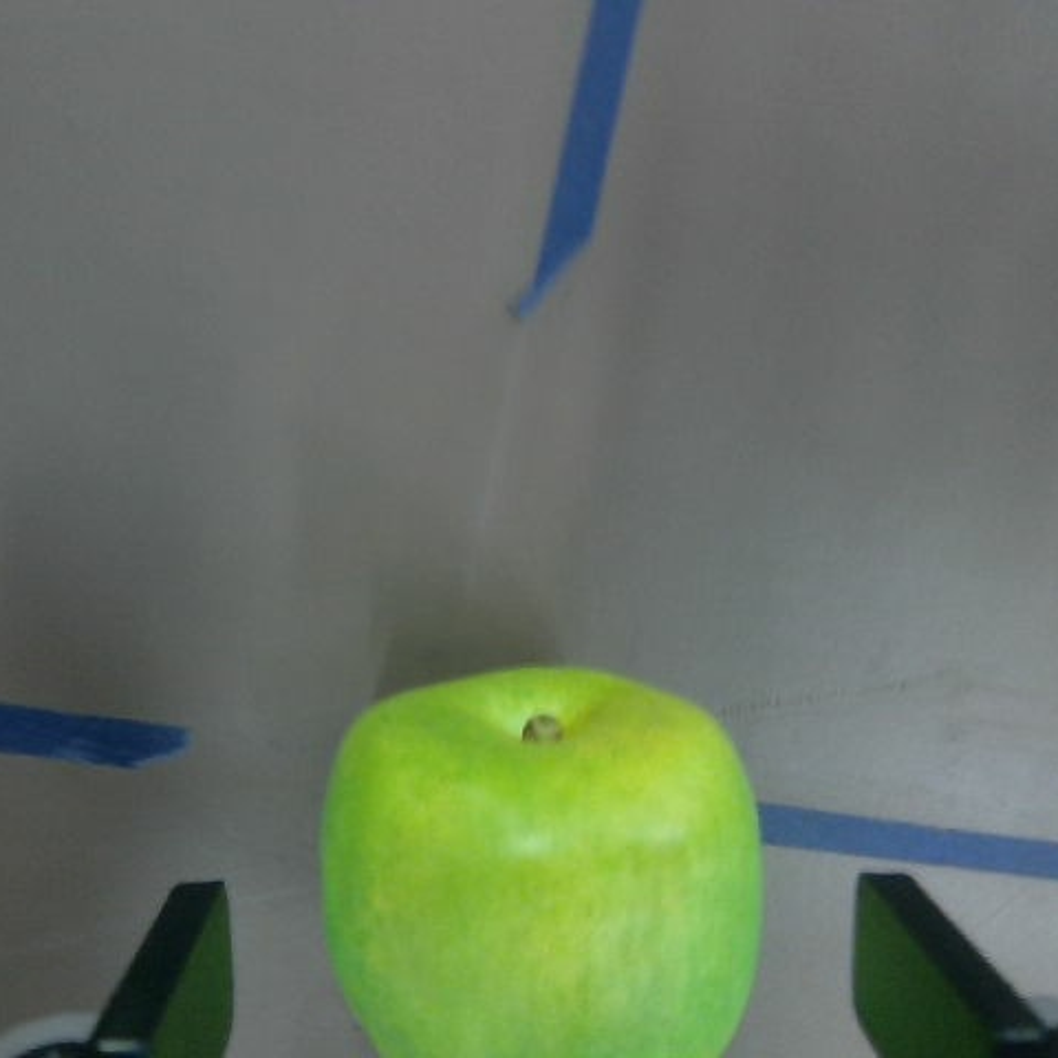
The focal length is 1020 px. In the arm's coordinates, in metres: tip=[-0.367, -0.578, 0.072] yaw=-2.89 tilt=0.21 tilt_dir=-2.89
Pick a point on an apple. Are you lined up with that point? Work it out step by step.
Apple: pixel (545, 858)
Where the gripper would land: (535, 899)
Gap right in the picture ~ 0.003 m
Gap up in the picture ~ 0.007 m
Picture right, in the arm's axes = (cos(yaw), sin(yaw)) = (cos(-2.89), sin(-2.89)) = (-0.969, -0.249)
Picture up, in the arm's axes = (-sin(yaw), cos(yaw)) = (0.249, -0.969)
Move = gap right * picture right + gap up * picture up = 0.003 * (-0.969, -0.249) + 0.007 * (0.249, -0.969) = (-0.001, -0.008) m
Target = tip + move = (-0.367, -0.578) + (-0.001, -0.008) = (-0.368, -0.586) m
Length of the move = sqrt((-0.001)**2 + (-0.008)**2) = 0.008 m
Lined up (within 0.02 m)? 0.008 < 0.02, so yes
